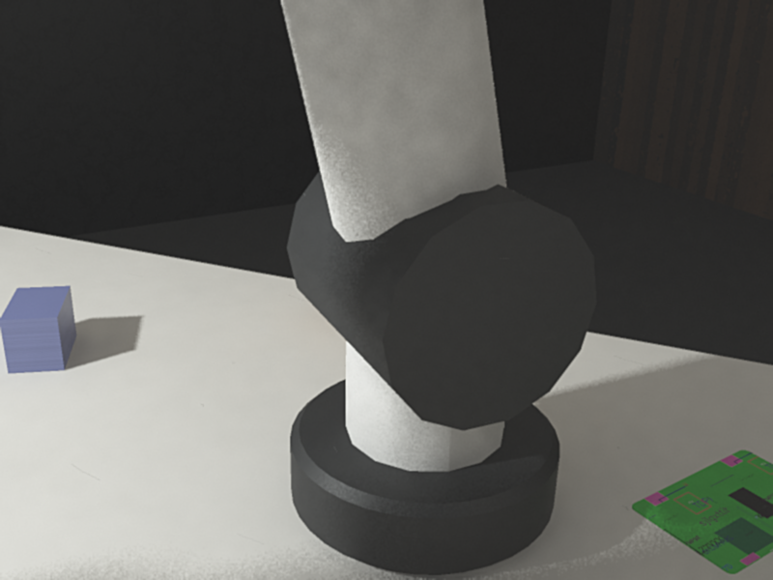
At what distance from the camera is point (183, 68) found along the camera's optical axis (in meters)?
2.932

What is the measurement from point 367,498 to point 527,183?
342.0cm

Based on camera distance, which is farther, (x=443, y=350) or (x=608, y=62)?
(x=608, y=62)

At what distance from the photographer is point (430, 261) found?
0.297 meters

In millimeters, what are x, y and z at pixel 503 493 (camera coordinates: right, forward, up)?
(47, 345, -81)

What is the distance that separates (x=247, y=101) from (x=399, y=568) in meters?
2.895

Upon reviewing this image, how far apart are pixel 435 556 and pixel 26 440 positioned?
0.220m

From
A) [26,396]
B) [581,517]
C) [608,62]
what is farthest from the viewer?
[608,62]

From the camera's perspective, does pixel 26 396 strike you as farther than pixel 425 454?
Yes

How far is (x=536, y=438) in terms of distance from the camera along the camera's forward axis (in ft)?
1.252

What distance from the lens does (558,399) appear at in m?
0.483

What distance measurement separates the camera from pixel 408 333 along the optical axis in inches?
11.97

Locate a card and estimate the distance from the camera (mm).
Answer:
[719, 510], 393 mm

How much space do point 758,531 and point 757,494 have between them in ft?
0.093

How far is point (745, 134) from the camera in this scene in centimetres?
331.3

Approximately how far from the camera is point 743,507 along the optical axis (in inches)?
15.56

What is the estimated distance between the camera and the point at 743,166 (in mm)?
3346

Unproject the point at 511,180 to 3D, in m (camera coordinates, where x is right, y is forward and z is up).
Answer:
(0.532, 3.702, 0.466)
